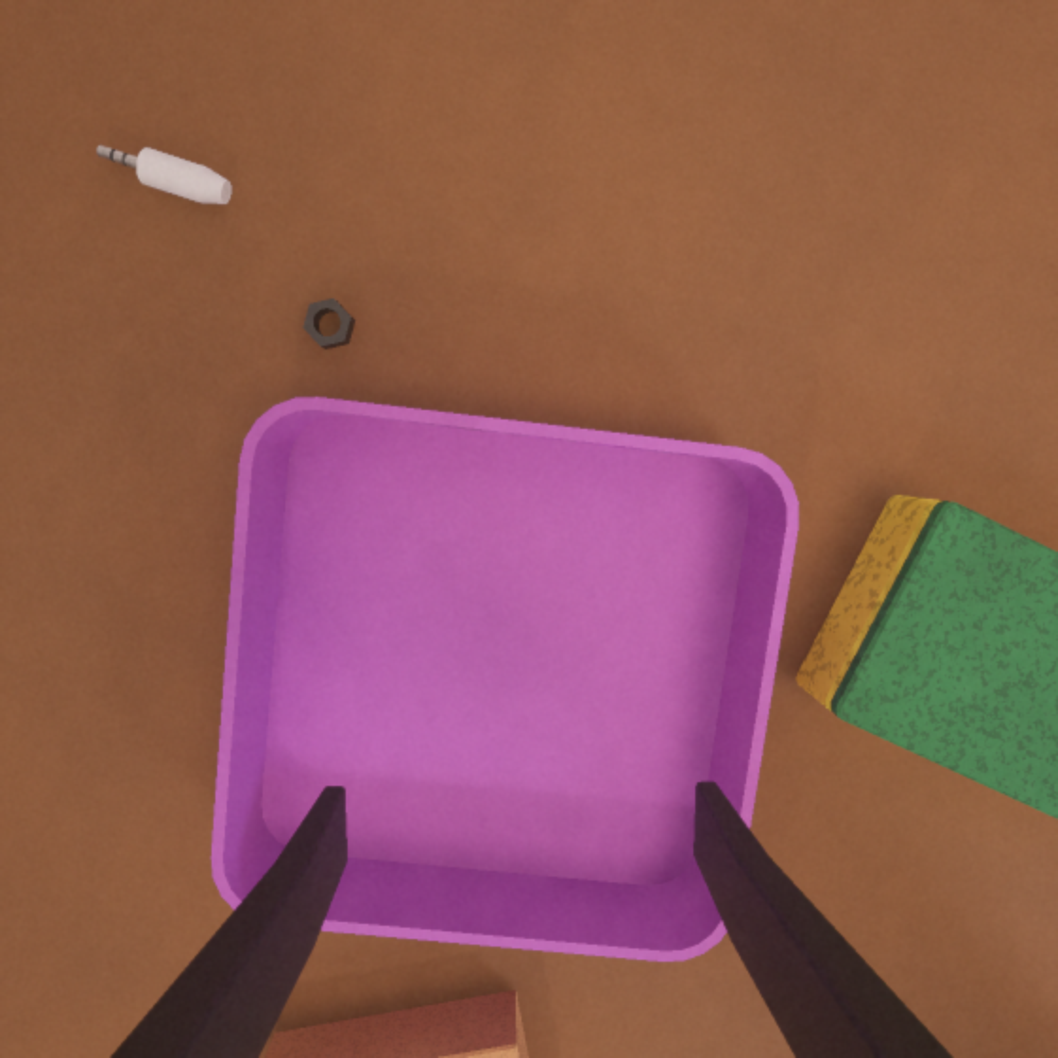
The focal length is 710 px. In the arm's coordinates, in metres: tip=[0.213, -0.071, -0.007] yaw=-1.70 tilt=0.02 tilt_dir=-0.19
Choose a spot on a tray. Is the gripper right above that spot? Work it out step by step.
Tray: pixel (497, 669)
Spot straight below the gripper: (517, 690)
Gap right in the picture ≈ -0.006 m
Gap up in the picture ≈ 0.007 m
Picture right, in the arm's axes = (cos(yaw), sin(yaw)) = (cos(-1.70), sin(-1.70)) = (-0.129, -0.992)
Picture up, in the arm's axes = (-sin(yaw), cos(yaw)) = (0.992, -0.129)
Move = gap right × picture right + gap up × picture up = -0.006 × (-0.129, -0.992) + 0.007 × (0.992, -0.129) = (0.008, 0.005) m
Goal = tip + move = (0.213, -0.071) + (0.008, 0.005) = (0.221, -0.066) m
Length of the move = √(0.008² + 0.005²) = 0.009 m
Lined up (within 0.02 m)? 0.009 < 0.02, so yes
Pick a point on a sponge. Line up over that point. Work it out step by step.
Sponge: pixel (949, 647)
Spot straight below the gripper: (517, 690)
Gap right in the picture ≈ 0.123 m
Gap up in the picture ≈ 0.021 m
Picture right, in the arm's axes = (cos(yaw), sin(yaw)) = (cos(-1.70), sin(-1.70)) = (-0.129, -0.992)
Picture up, in the arm's axes = (-sin(yaw), cos(yaw)) = (0.992, -0.129)
Move = gap right × picture right + gap up × picture up = 0.123 × (-0.129, -0.992) + 0.021 × (0.992, -0.129) = (0.005, -0.125) m
Goal = tip + move = (0.213, -0.071) + (0.005, -0.125) = (0.218, -0.196) m
Length of the move = √(0.005² + (-0.125)²) = 0.125 m
Lined up to begin with (within 0.02 m)? 0.125 ≥ 0.02, so no
